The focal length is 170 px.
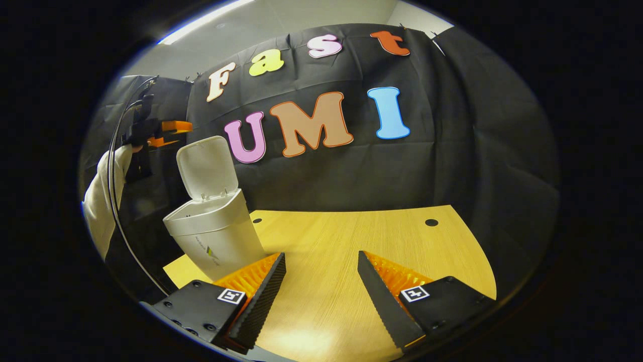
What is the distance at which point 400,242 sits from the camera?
459 millimetres

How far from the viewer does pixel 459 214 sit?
2.106ft

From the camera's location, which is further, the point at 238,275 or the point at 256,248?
the point at 256,248

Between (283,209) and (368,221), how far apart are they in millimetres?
499

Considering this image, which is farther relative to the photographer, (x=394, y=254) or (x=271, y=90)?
(x=271, y=90)

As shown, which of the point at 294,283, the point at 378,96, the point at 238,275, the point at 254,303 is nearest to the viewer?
the point at 254,303

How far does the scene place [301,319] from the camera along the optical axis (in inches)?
10.27

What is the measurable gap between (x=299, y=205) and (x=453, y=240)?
0.736 meters

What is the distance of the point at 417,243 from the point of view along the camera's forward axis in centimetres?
42.7

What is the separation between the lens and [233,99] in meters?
0.730

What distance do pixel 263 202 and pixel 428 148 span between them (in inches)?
36.34

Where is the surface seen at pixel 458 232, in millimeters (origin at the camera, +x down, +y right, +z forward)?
(134, 473, 399)

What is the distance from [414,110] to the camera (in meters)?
0.544

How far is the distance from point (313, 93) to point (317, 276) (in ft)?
2.701

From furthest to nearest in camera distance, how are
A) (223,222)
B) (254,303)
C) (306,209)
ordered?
(306,209)
(223,222)
(254,303)

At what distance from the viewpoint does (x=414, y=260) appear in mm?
367

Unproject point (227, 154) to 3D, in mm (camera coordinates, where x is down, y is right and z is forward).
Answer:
(-130, -247, 383)

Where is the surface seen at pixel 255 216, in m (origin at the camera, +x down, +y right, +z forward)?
(0.121, -0.355, 0.878)

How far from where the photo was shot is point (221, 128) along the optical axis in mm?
817

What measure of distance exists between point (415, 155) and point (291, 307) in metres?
0.768

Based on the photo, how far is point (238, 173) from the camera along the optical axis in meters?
0.914

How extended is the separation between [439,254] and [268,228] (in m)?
0.683

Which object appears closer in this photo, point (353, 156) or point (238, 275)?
point (238, 275)
